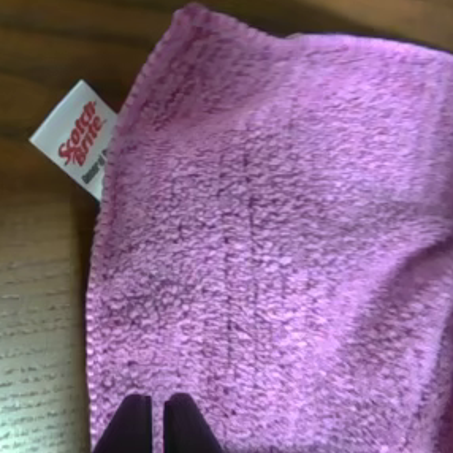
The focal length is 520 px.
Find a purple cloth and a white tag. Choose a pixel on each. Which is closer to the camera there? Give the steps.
Purple cloth: at (373, 274), depth ≈ 15.6 cm
White tag: at (70, 138), depth ≈ 13.2 cm
Compare the depths: 13.2 < 15.6
Closer: white tag
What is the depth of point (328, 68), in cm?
14.5
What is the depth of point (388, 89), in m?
0.152
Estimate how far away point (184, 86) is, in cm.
13.7
